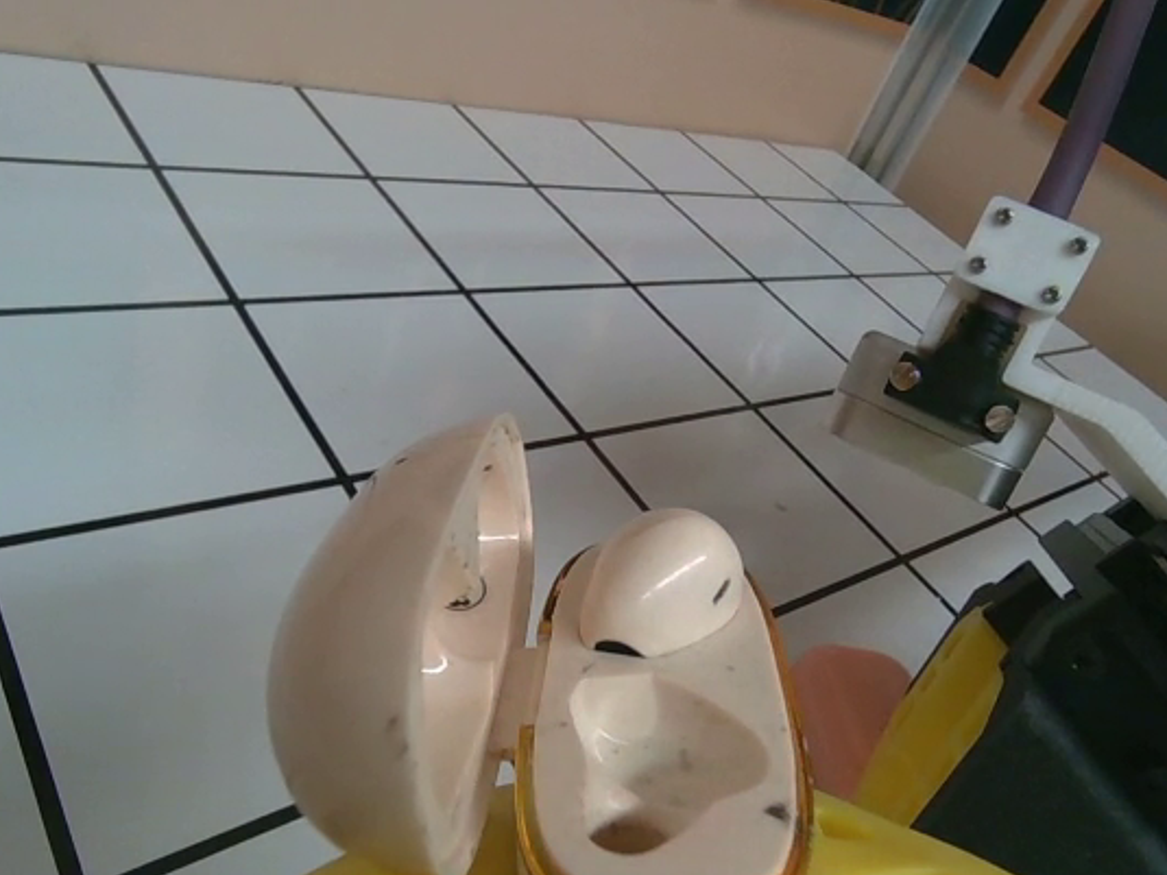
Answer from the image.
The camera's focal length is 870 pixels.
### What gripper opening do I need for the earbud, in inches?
0.6in.

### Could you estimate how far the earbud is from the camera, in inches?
3.1in.

